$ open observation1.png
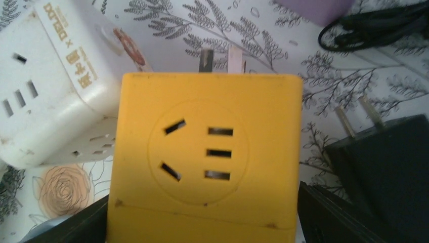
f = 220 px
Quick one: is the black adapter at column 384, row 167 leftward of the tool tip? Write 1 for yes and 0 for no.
0
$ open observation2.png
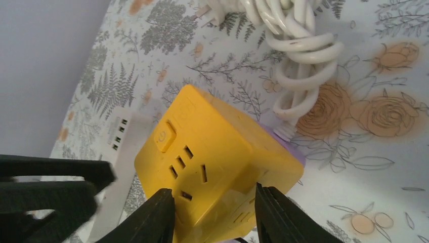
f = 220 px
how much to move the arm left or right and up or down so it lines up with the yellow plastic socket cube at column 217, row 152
left: 0.1 centimetres; up: 2.3 centimetres
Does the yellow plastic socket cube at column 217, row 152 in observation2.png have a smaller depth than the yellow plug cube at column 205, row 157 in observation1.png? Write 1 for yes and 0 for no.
0
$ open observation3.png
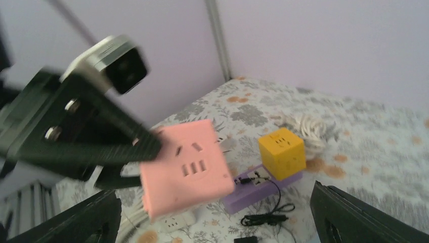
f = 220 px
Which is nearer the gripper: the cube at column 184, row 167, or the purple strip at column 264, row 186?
the cube
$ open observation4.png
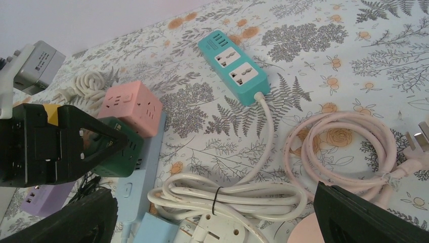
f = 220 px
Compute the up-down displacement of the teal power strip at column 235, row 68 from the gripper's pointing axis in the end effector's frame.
up: 0.6 centimetres
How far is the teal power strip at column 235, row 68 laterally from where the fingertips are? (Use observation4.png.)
right: 2.1 centimetres
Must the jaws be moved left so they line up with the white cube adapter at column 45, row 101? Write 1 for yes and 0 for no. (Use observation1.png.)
1
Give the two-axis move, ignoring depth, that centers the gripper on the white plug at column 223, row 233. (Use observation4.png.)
right: 0.4 centimetres; down: 13.4 centimetres
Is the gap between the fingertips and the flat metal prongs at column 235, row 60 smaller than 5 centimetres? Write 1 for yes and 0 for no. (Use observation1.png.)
0
